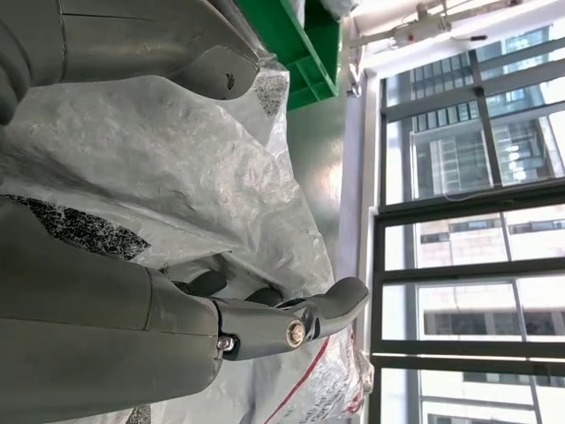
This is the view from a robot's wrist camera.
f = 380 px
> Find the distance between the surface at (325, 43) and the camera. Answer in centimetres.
Roughly 62.6 cm
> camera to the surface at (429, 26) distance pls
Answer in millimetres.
Roughly 3054 mm
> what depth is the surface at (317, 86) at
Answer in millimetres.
Roughly 578 mm
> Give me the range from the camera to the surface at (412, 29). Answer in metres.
Roughly 3.099 m
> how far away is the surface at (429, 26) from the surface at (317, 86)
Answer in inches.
Roughly 117.8 in
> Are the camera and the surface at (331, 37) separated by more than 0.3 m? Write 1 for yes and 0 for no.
1
